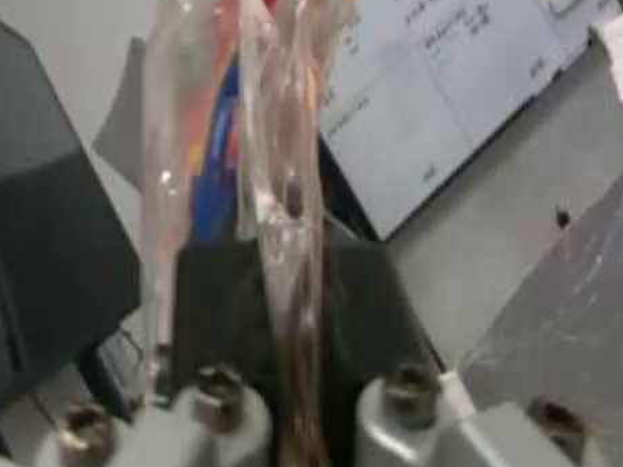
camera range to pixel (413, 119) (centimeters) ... 289.8
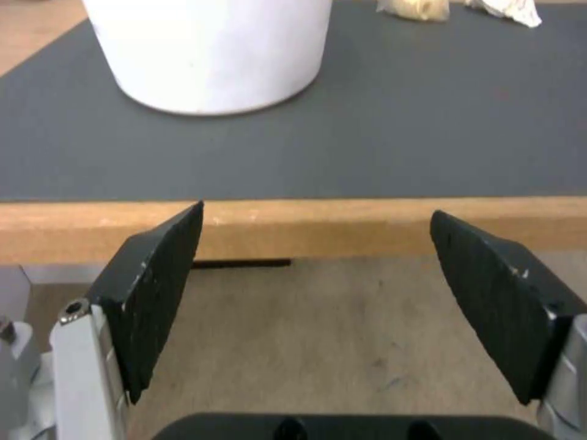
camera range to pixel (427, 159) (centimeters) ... 19.6
